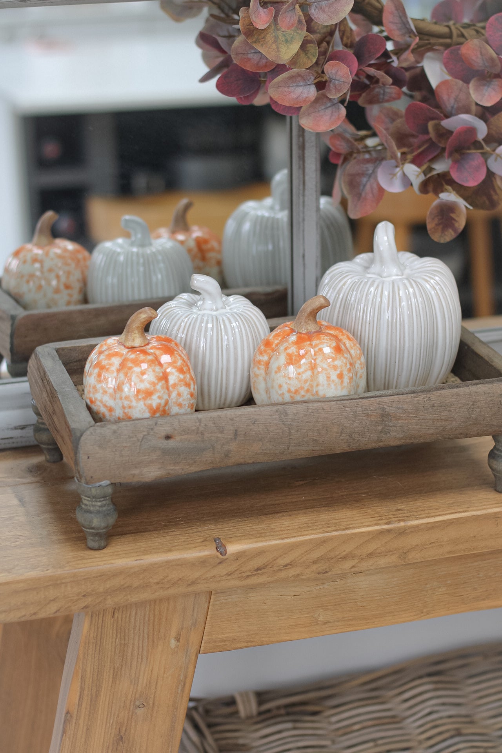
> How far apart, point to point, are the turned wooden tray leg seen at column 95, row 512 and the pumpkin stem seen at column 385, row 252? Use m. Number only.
0.40
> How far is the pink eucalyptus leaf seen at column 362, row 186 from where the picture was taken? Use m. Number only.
1.29
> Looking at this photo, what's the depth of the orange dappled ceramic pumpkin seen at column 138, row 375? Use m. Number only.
1.13
